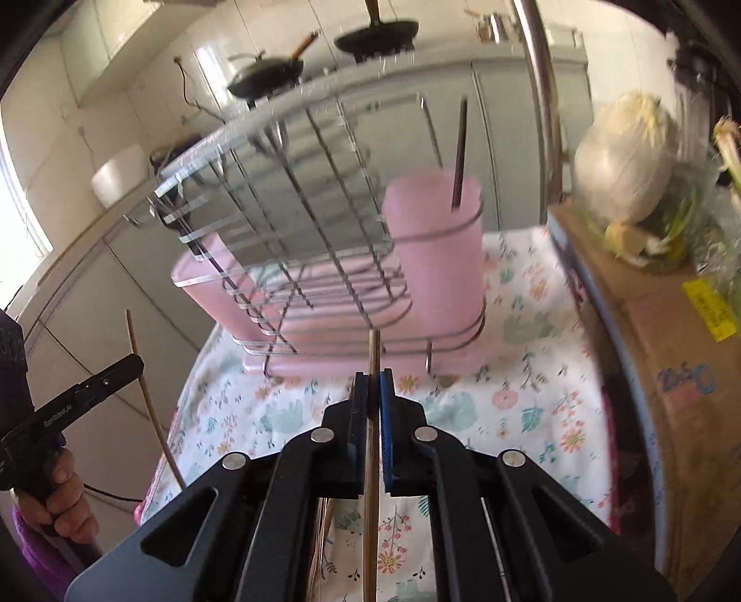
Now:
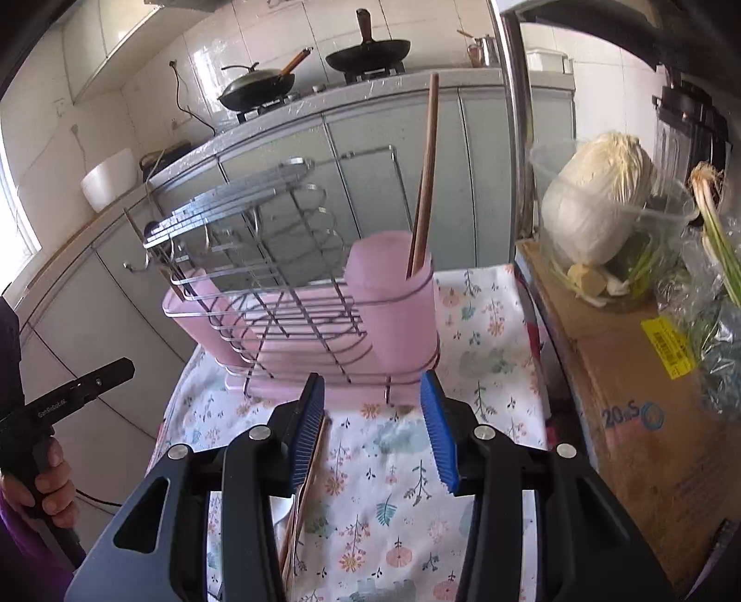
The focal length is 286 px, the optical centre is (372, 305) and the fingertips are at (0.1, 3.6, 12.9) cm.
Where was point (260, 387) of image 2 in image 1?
[281, 365]
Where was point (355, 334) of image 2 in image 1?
[391, 300]
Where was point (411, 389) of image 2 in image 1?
[454, 357]
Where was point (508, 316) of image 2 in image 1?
[550, 278]
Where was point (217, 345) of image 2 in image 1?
[233, 317]
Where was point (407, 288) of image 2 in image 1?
[456, 221]
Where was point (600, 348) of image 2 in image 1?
[648, 309]
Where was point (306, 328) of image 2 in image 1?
[334, 294]
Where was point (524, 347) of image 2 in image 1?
[570, 309]
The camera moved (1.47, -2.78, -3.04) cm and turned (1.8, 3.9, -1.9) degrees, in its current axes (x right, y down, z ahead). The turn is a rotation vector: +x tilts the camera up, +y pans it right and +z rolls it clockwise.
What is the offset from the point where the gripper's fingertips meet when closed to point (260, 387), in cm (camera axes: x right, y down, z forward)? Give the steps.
Match in image 1: (281, 365)
Lens distortion: too large to triangulate
Depth by eye ≈ 30.5 cm
Right of the camera ≈ -13.1 cm
Down from the camera ≈ 9.6 cm
Offset = (right, down, depth) − fingertips = (-13.1, 9.6, 30.5) − (0.1, 3.6, 12.9) = (-13.2, 6.0, 17.6) cm
Would closing now pinch that exact spot? no
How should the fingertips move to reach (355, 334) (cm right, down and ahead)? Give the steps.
Match in image 1: (391, 300)
Lens distortion: small
With the camera's turn undone = (391, 300) rotated by (-1.8, -3.9, 1.9) degrees = (372, 309)
Disparity in y = 309 − 334 = -25 px
Pixels from centre = 309 − 305 = 4 px
Depth = (focal length × move down − pixels from centre × move ahead) ÷ disparity = (286 × (-2.78) − 4 × (-3.04)) ÷ (-25) = (-795.08 − (-12.16)) ÷ (-25) = -782.92 ÷ (-25) = 31.3 cm
Right of the camera = (x − centre x) × depth ÷ focal length = (355 − 372) × 31.3 ÷ 286 = -1.9 cm
Down from the camera = (y − centre y) × depth ÷ focal length = (334 − 305) × 31.3 ÷ 286 = 3.2 cm
Offset = (right, down, depth) − fingertips = (-1.9, 3.2, 31.3) − (0.1, 3.6, 12.9) = (-2.0, -0.4, 18.4) cm
Would closing now pinch that exact spot? no
